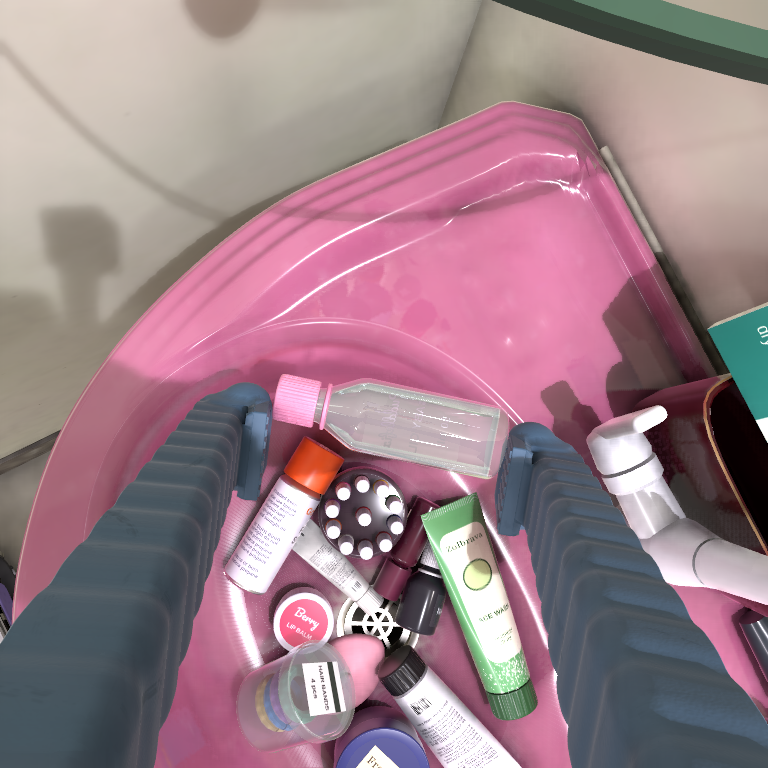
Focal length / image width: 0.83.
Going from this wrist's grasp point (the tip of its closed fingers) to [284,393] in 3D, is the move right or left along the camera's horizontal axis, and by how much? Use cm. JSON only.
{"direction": "left", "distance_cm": 4.5}

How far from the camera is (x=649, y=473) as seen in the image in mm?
295

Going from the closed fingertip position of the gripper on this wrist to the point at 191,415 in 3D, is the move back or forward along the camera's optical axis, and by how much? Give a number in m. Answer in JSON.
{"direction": "back", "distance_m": 0.050}

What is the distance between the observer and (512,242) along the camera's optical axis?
35.0 centimetres

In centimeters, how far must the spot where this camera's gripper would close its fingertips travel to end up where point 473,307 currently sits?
9.9

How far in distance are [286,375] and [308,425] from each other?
0.083ft

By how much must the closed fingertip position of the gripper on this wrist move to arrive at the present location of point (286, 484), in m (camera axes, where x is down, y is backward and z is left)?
(0.030, -0.102, 0.061)

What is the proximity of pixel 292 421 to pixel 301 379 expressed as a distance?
20 mm

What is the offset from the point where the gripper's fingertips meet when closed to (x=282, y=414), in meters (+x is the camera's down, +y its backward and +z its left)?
(-0.019, 0.008, 0.046)

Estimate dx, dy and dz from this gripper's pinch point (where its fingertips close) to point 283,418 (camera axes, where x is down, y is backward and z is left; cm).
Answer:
(-1.7, 0.5, 4.6)

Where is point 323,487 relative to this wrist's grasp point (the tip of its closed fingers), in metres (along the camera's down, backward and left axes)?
(0.032, -0.107, 0.038)

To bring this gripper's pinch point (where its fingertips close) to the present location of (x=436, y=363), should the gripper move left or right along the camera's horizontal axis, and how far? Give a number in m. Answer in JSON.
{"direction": "right", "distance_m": 0.028}

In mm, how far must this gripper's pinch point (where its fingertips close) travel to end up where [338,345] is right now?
86

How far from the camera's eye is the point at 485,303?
1.138ft

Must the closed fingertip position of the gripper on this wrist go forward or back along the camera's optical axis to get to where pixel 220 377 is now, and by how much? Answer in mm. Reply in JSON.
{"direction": "forward", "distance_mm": 53}

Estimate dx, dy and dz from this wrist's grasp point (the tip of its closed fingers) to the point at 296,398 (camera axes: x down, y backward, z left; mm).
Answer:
(-27, 10, 40)

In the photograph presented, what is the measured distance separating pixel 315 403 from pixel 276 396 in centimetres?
1.8

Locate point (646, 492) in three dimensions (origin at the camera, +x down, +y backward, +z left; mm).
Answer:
(50, -296, -120)

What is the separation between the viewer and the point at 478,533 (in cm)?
42.6

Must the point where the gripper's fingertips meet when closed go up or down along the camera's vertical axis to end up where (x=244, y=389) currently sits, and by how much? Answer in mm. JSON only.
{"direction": "up", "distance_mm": 31}
